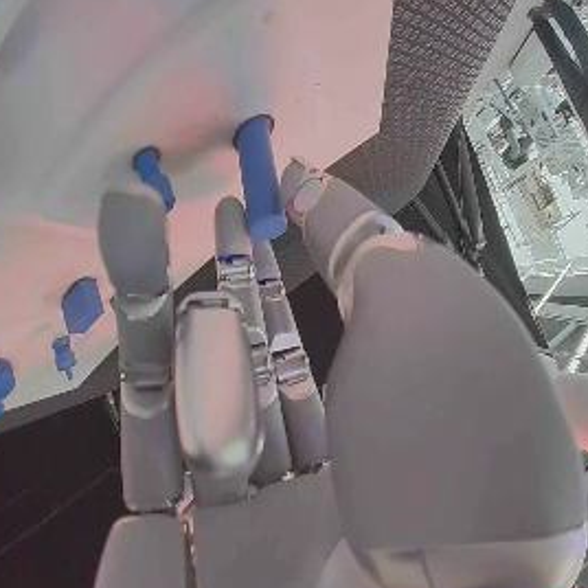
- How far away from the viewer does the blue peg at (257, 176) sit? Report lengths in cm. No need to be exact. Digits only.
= 12
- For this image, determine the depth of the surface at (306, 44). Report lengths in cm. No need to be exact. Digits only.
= 11
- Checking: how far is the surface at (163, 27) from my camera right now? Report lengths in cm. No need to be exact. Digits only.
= 7
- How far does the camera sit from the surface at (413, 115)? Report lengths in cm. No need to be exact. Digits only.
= 24
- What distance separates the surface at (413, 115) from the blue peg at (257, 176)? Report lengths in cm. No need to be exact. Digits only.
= 19
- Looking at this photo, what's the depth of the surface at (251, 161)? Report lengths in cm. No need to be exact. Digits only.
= 12
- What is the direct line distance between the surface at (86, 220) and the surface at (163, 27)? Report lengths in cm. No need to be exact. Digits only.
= 8
